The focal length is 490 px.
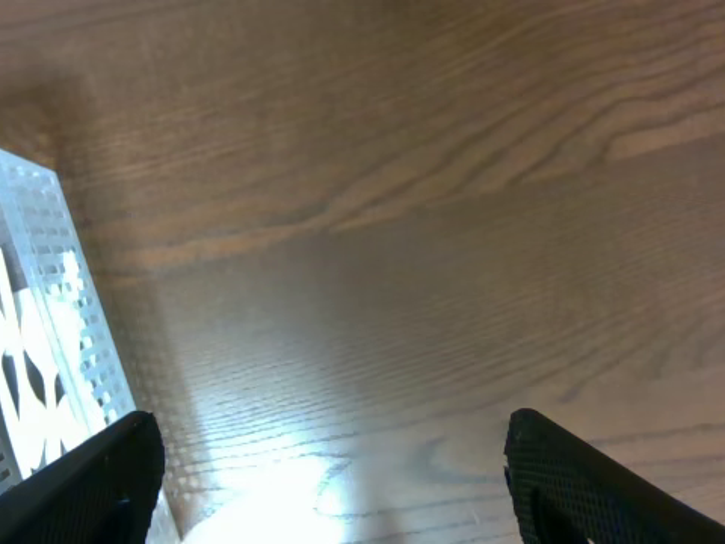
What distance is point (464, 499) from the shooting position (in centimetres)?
40.5

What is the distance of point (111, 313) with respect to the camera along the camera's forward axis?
367 mm

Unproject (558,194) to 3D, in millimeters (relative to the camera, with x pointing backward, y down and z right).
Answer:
(-394, -61, 151)

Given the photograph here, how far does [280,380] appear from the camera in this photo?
1.261 ft

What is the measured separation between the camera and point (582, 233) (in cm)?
39.8

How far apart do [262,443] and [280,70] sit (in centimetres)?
29.2

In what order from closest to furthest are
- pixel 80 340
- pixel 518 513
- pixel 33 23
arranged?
pixel 518 513, pixel 80 340, pixel 33 23

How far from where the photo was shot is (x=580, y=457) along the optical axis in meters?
0.074

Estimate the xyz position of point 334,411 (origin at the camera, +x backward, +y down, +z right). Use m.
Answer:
(-0.390, 0.111, -0.023)

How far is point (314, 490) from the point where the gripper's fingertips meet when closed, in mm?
332

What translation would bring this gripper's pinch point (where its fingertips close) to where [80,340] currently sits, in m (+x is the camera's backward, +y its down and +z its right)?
(-0.220, 0.012, -0.182)

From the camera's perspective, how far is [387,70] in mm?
375

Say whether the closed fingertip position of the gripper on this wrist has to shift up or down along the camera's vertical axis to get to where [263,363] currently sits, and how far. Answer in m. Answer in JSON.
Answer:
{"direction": "down", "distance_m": 0.038}

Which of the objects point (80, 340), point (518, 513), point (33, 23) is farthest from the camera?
point (33, 23)

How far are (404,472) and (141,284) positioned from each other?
0.257m

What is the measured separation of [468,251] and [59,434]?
13.74 inches

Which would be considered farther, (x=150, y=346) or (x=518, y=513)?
(x=150, y=346)

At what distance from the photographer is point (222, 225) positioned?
1.220 feet

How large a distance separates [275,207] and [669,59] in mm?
326

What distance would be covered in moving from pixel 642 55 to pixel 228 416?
0.428m

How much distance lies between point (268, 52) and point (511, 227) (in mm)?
231

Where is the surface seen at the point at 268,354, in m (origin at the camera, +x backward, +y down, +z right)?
(-0.382, 0.065, -0.075)

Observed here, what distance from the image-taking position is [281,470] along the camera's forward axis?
0.390m

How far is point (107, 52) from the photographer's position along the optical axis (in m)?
0.355

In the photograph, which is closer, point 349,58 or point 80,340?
point 80,340

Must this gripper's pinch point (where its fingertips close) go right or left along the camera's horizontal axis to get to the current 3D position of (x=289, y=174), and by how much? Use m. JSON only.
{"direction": "left", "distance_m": 0.049}

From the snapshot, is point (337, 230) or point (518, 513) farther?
point (337, 230)
